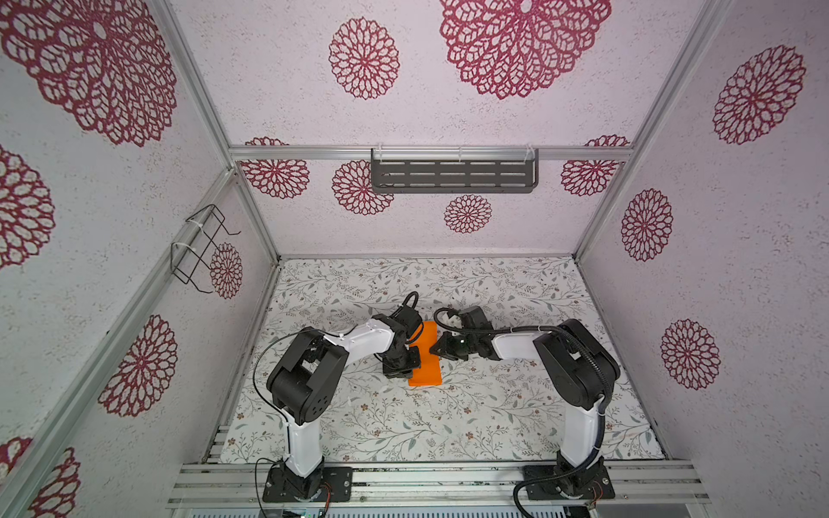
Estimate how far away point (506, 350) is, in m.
0.71
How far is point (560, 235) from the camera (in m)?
1.23
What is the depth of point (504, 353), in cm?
72.1
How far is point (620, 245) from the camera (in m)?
1.05
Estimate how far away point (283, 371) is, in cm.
51.8
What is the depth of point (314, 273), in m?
1.19
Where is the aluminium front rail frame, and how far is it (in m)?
(198, 483), 0.767 m
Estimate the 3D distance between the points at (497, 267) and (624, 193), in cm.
46.3
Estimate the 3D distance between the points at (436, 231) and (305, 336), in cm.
78.4
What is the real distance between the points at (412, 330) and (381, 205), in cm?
50.8
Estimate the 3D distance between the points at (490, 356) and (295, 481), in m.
0.49
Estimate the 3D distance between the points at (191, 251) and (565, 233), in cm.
120.1
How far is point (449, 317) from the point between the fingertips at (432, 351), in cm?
12.2
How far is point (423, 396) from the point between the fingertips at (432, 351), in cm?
14.2
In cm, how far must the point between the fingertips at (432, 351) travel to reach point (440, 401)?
15.4
